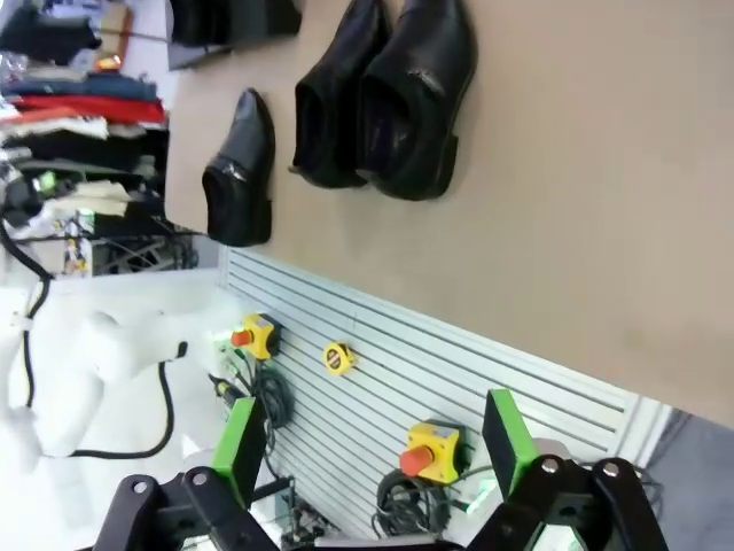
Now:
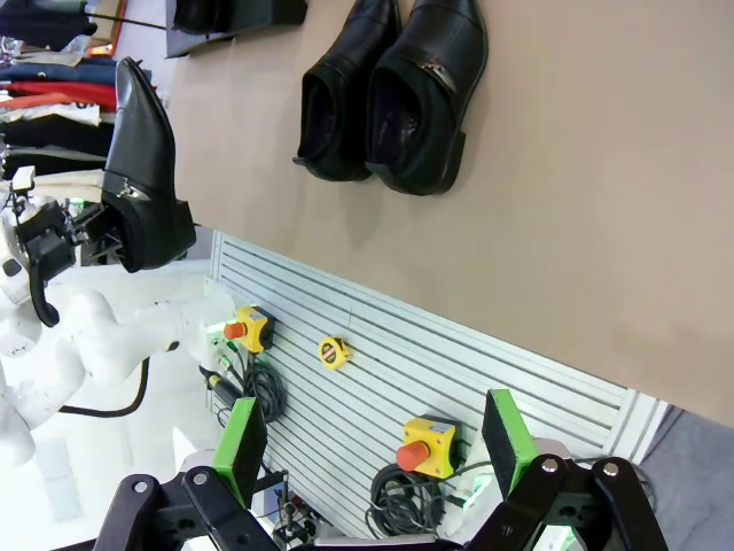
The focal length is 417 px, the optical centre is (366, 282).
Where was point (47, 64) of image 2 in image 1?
[53, 79]
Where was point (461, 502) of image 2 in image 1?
[465, 506]
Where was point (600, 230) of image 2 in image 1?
[594, 230]
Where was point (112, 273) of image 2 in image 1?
[123, 282]
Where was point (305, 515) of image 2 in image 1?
[314, 521]
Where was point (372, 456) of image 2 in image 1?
[378, 461]
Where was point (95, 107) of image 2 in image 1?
[102, 120]
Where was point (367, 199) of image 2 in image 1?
[364, 205]
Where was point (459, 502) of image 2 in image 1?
[463, 506]
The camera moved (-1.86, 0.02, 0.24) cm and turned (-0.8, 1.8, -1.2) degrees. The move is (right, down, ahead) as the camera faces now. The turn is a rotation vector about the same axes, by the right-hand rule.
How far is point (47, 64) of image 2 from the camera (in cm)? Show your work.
In image 1: (53, 79)
Lens distortion: too large to triangulate
Depth by eye ≈ 117.5 cm
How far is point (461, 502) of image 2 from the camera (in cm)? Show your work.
In image 1: (465, 506)
Lens distortion: too large to triangulate
Depth by eye ≈ 59.9 cm
